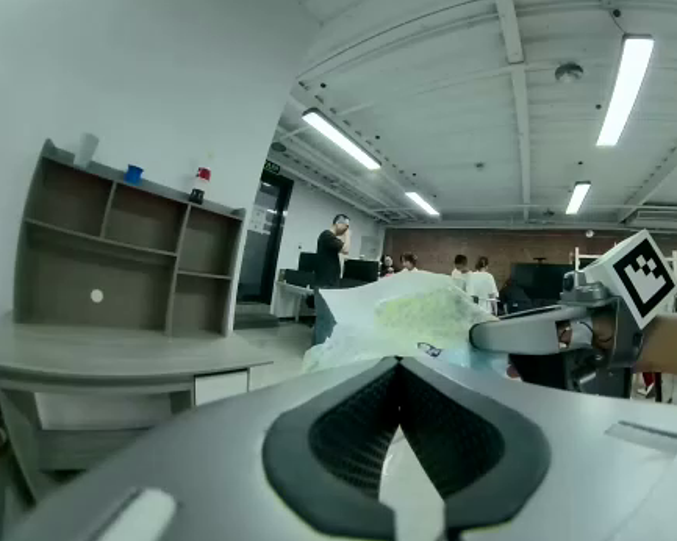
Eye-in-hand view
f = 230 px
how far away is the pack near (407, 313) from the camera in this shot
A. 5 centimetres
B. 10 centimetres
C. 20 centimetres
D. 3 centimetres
C
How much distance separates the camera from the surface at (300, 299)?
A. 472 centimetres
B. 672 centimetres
A
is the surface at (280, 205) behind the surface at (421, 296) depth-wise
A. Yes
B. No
A
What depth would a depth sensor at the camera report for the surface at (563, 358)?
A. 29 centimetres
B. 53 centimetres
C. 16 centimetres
C
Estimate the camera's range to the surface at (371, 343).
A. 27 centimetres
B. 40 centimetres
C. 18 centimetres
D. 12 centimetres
C
